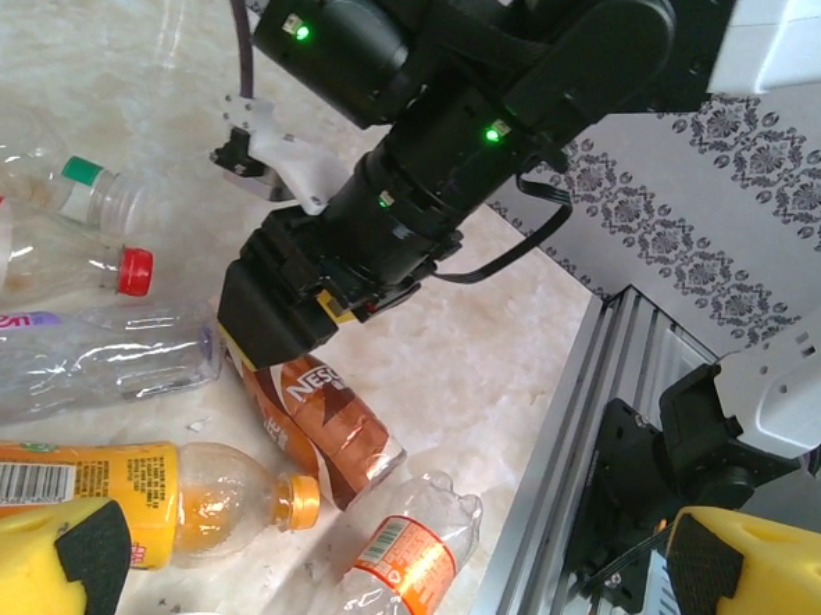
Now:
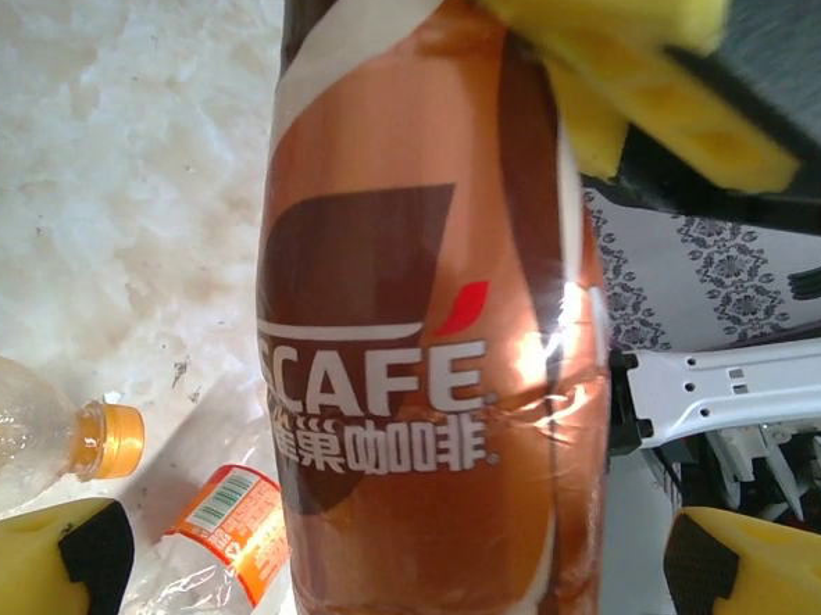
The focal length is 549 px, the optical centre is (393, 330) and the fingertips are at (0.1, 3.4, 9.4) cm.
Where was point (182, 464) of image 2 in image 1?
[356, 525]
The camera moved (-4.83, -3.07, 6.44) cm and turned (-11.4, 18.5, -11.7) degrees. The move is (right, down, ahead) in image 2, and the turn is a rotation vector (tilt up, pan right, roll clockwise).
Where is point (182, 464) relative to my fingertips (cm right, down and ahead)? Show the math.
In image 1: (356, 525)
Lens distortion: small
Without the rotation = (356, 525) rotated by (11.4, -18.5, 11.7) degrees = (144, 389)
Shift in y = 389 - 464 = -75 px
Pixels from centre = 389 - 330 = 59 px
Depth = (focal length * move down - pixels from centre * move ahead) / shift = (549 * (-3.07) - 59 * 6.44) / (-75) = (-1685.43 - 379.96) / (-75) = -2065.39 / (-75) = 27.5 cm
Right of the camera = (x - centre x) * depth / focal length = (182 - 393) * 27.5 / 549 = -10.6 cm
Down from the camera = (y - centre y) * depth / focal length = (464 - 330) * 27.5 / 549 = 6.7 cm
From the fingertips = (right, down, depth) - fingertips = (-10.6, 6.7, 27.5) - (0.1, 3.4, 9.4) = (-10.7, 3.3, 18.1) cm
Between the fingers? no
